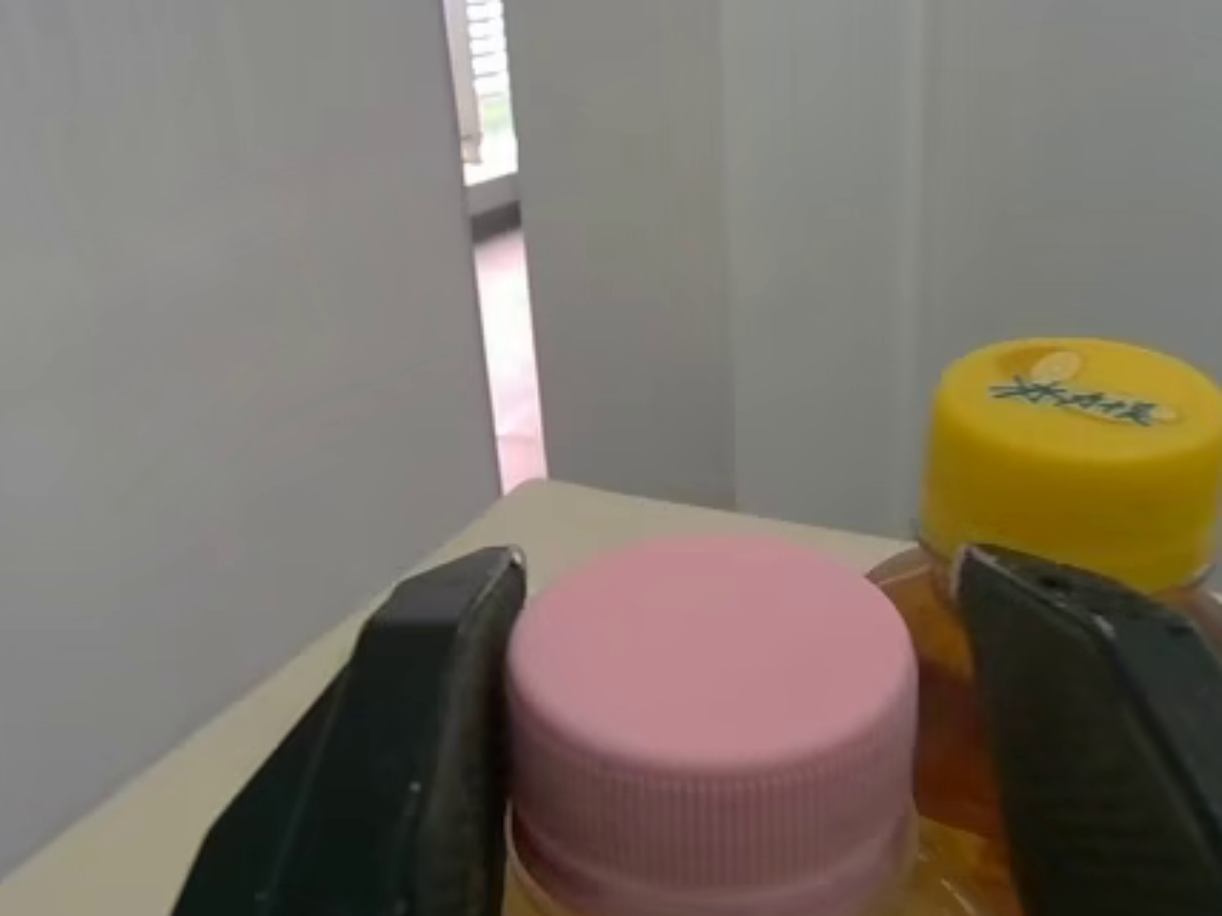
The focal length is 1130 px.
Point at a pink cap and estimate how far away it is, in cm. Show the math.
Pixel: (711, 688)
Edge pixels: (513, 748), (911, 748)
Size in the image = 911 - 513 = 398 px
True size ~ 2.8 cm
Depth = focal length * true size / size in the image = 1130 * 2.8 / 398 = 7.9 cm
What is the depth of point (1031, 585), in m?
0.085
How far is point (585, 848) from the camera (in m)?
0.077
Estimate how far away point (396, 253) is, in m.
0.771
